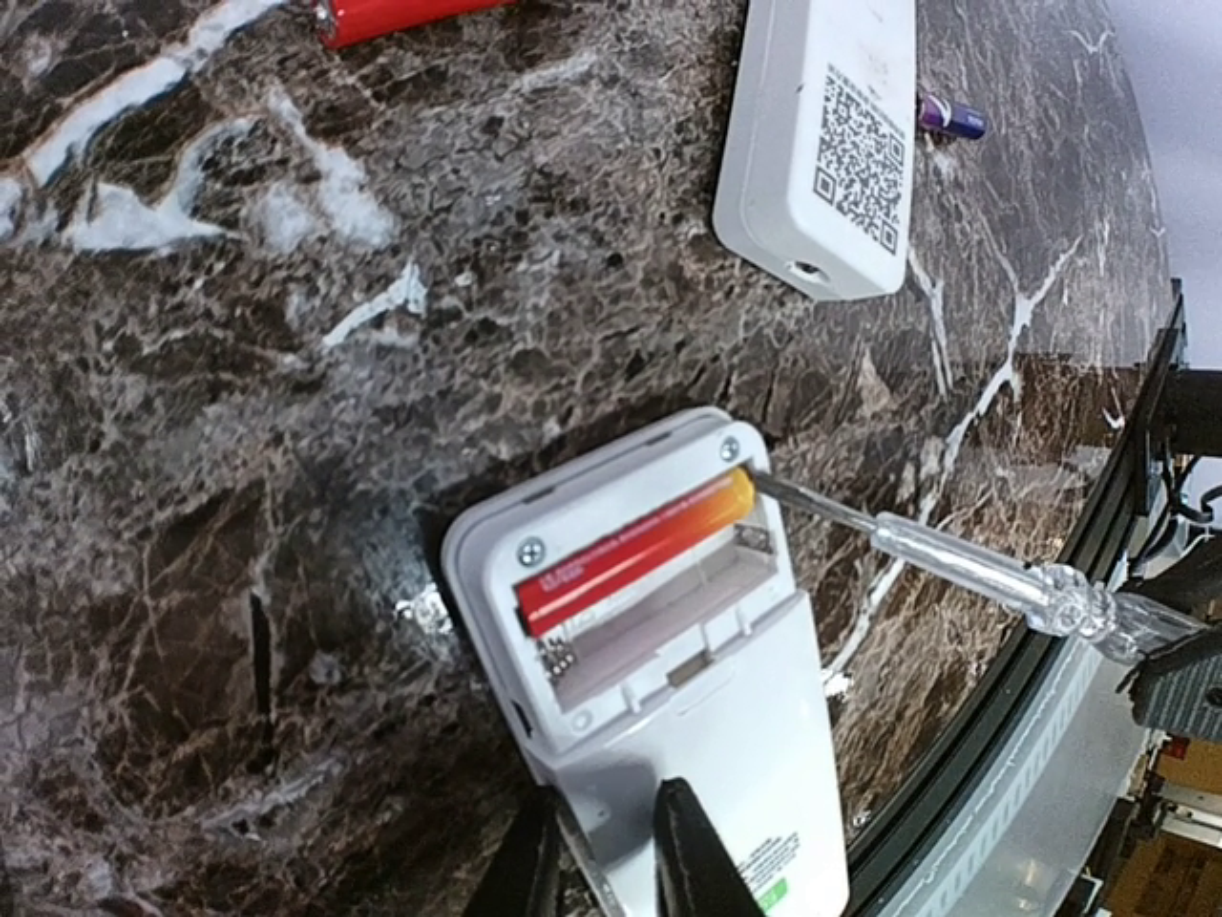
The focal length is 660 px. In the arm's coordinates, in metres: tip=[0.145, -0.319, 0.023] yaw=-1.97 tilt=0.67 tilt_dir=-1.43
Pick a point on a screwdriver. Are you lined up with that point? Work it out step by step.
Screwdriver: pixel (1127, 625)
Spot straight below the gripper: (564, 771)
Error right in the picture ≈ 0.079 m
Error up in the picture ≈ 0.022 m
Picture right, in the arm's axes = (cos(yaw), sin(yaw)) = (cos(-1.97), sin(-1.97)) = (-0.389, -0.921)
Picture up, in the arm's axes = (-sin(yaw), cos(yaw)) = (0.921, -0.389)
Move = error right * picture right + error up * picture up = 0.079 * (-0.389, -0.921) + 0.022 * (0.921, -0.389) = (-0.010, -0.081) m
Target = tip + move = (0.145, -0.319) + (-0.010, -0.081) = (0.135, -0.400) m
Length of the move = sqrt((-0.010)^2 + (-0.081)^2) = 0.082 m
Lined up (within 0.02 m)? 0.082 >= 0.02, so no
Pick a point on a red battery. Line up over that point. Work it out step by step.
Red battery: pixel (354, 27)
Spot straight below the gripper: (564, 771)
Error right in the picture ≈ -0.033 m
Error up in the picture ≈ 0.112 m
Picture right, in the arm's axes = (cos(yaw), sin(yaw)) = (cos(-1.97), sin(-1.97)) = (-0.389, -0.921)
Picture up, in the arm's axes = (-sin(yaw), cos(yaw)) = (0.921, -0.389)
Move = error right * picture right + error up * picture up = -0.033 * (-0.389, -0.921) + 0.112 * (0.921, -0.389) = (0.116, -0.013) m
Target = tip + move = (0.145, -0.319) + (0.116, -0.013) = (0.261, -0.332) m
Length of the move = sqrt(0.116^2 + (-0.013)^2) = 0.117 m
Lined up already (within 0.02 m)? 0.117 >= 0.02, so no
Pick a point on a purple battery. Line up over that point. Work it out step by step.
Purple battery: pixel (940, 115)
Spot straight below the gripper: (564, 771)
Error right in the picture ≈ 0.111 m
Error up in the picture ≈ 0.138 m
Picture right, in the arm's axes = (cos(yaw), sin(yaw)) = (cos(-1.97), sin(-1.97)) = (-0.389, -0.921)
Picture up, in the arm's axes = (-sin(yaw), cos(yaw)) = (0.921, -0.389)
Move = error right * picture right + error up * picture up = 0.111 * (-0.389, -0.921) + 0.138 * (0.921, -0.389) = (0.084, -0.156) m
Target = tip + move = (0.145, -0.319) + (0.084, -0.156) = (0.229, -0.475) m
Length of the move = sqrt(0.084^2 + (-0.156)^2) = 0.177 m
Lined up already (within 0.02 m)? 0.177 >= 0.02, so no
